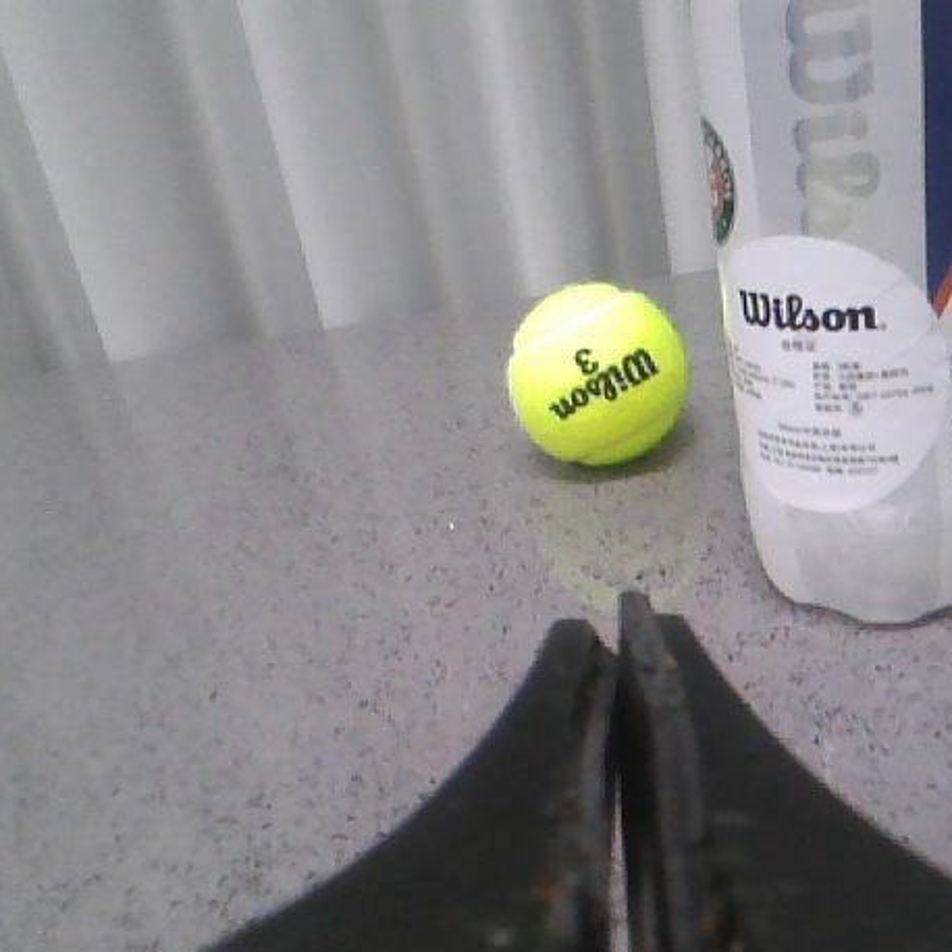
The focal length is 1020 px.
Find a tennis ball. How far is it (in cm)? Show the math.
Position in the image: (599, 364)
Endpoints: (508, 374), (689, 374)
Apparent size = 689 - 508 = 181 px
True size ≈ 6.6 cm
Depth = focal length × true size / apparent size = 1020 × 6.6 / 181 = 37.2 cm
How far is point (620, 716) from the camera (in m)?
0.106
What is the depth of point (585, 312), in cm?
36.6
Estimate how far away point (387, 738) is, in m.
0.259
